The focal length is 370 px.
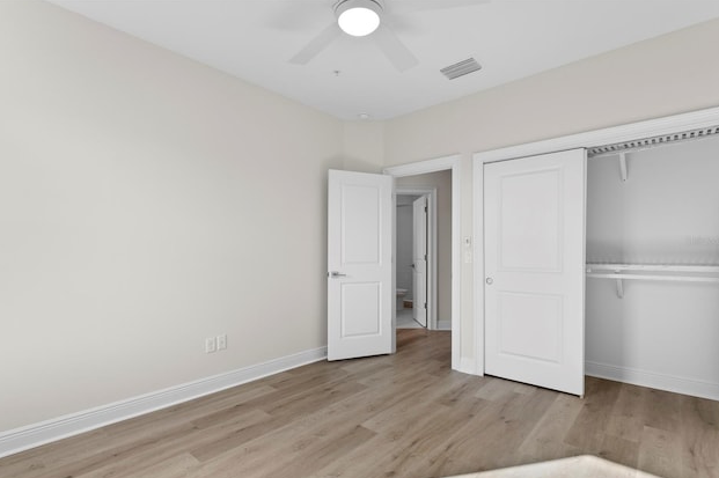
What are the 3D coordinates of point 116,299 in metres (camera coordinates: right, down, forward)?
(-1.74, 0.43, 2.63)

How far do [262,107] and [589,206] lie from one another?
11.1 ft

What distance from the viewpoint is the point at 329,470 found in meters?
2.05

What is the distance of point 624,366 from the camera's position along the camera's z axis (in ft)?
11.2

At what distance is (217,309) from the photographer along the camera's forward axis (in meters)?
3.24

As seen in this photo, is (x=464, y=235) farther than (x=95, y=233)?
Yes

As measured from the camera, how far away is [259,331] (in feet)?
11.7

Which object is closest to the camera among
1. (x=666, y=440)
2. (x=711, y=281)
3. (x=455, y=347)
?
(x=666, y=440)

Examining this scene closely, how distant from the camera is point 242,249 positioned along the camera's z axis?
3432 millimetres

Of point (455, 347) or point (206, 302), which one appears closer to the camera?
point (206, 302)

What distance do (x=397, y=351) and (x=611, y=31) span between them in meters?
3.63

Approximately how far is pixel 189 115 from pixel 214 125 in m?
0.22

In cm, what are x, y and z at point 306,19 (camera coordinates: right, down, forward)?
(-36, -150, 253)

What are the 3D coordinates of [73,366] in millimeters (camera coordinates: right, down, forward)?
(-1900, 847, 2432)

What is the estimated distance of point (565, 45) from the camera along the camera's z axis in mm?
2887

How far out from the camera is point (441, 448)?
89.2 inches

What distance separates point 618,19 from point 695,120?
0.89 meters

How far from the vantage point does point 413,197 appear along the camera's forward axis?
733 centimetres

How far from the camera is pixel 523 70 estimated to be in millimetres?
3259

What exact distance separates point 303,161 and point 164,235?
1.67 m

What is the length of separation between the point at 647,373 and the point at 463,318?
161 centimetres

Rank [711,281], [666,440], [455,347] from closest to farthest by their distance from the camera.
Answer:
[666,440] → [711,281] → [455,347]
